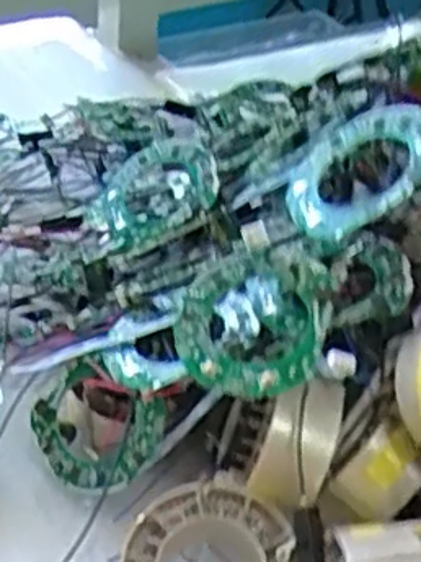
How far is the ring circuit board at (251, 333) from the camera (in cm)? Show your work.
Opposite edges: (172, 326), (324, 325)
True size ≈ 6.0 cm
Size in the image = sqrt((324 - 172)^2 + (326 - 325)^2) = 152 px
Focal length ≈ 940 px
Distance = focal length * true size / size in the image = 940 * 6.0 / 152 = 37.1 cm
